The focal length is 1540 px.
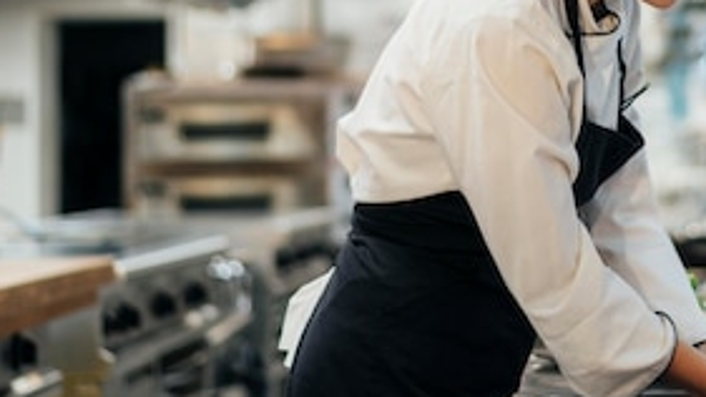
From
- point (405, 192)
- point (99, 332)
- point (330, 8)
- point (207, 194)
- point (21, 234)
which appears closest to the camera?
point (405, 192)

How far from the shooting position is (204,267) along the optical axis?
5102mm

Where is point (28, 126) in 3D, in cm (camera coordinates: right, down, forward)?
(-215, -48, 1057)

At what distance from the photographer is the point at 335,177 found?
781cm

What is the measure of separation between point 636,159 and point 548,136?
1.75 ft

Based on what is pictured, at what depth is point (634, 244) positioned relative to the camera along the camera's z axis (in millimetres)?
2199

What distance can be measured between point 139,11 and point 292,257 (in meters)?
4.68

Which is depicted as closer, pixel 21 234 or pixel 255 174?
pixel 21 234

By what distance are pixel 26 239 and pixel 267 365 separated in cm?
102

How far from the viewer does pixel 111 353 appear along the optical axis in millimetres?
4034

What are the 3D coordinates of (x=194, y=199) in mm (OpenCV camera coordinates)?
(-777, 3, 7772)

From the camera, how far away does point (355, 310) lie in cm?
202

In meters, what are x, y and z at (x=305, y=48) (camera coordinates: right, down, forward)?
(-0.26, -0.82, 8.53)

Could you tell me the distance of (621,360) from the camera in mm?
1778

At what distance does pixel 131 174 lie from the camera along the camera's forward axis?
7.86 meters

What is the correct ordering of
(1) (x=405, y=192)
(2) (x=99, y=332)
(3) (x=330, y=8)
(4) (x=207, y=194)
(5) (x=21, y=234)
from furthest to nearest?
1. (3) (x=330, y=8)
2. (4) (x=207, y=194)
3. (5) (x=21, y=234)
4. (2) (x=99, y=332)
5. (1) (x=405, y=192)

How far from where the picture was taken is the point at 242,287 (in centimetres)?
550

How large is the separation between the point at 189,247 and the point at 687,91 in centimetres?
591

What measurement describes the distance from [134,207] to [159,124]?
43 cm

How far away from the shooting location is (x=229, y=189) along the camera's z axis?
779 centimetres

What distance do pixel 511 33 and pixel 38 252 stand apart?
3391 mm

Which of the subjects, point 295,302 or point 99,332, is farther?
point 99,332

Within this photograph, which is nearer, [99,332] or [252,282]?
[99,332]
